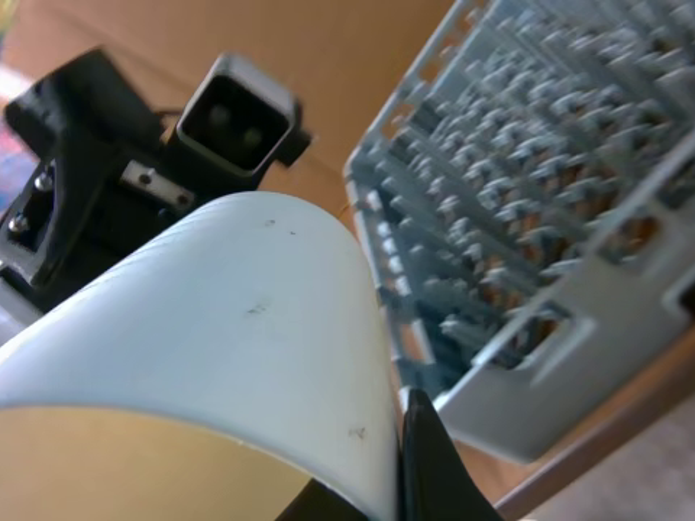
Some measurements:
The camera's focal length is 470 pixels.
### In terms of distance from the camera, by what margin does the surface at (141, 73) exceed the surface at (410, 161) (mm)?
108 mm

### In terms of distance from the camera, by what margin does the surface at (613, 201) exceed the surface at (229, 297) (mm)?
279 mm

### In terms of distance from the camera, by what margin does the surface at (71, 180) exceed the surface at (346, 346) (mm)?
108 mm

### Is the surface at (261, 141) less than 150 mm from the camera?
No

